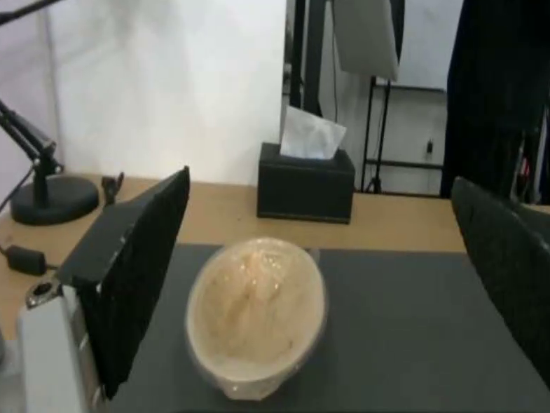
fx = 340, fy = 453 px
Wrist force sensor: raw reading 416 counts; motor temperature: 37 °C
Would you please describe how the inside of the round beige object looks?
Shiny and uneven
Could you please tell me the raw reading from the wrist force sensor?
The wrist force sensor's raw reading is 416 counts.
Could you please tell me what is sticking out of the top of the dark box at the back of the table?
A white tissue is sticking out of the top of the dark box.
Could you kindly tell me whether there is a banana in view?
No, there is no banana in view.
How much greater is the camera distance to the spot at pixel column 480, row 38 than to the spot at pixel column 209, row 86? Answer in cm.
35.0 cm
